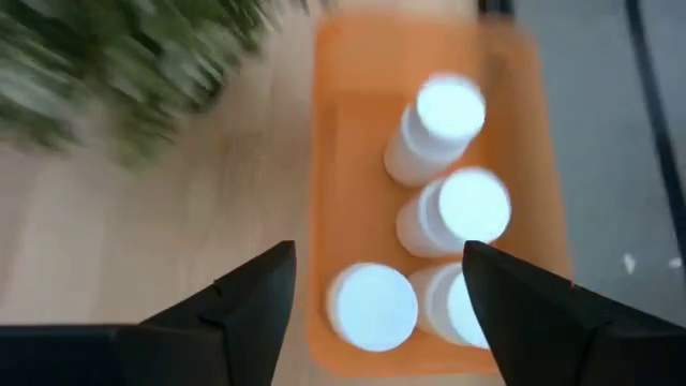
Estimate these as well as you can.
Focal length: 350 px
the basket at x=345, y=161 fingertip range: 137 millimetres.
